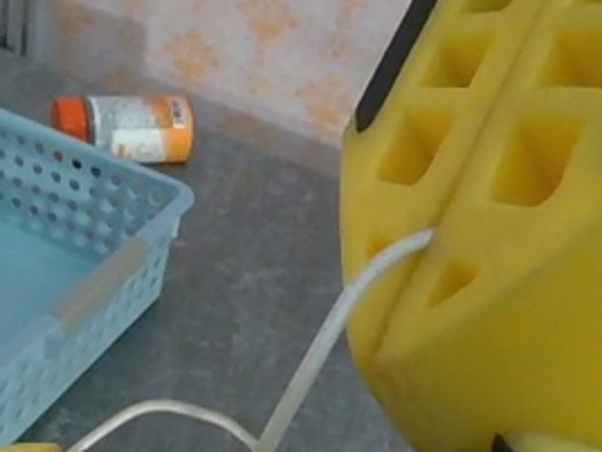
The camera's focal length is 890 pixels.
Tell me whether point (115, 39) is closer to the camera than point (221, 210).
nope

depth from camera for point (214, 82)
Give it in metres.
0.837 m

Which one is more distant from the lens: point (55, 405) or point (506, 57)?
point (55, 405)

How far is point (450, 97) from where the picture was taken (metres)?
0.106 m

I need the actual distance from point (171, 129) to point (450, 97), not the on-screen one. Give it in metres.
0.596 m

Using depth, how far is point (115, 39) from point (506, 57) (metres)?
0.801 m

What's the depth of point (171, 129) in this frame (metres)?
0.687 m

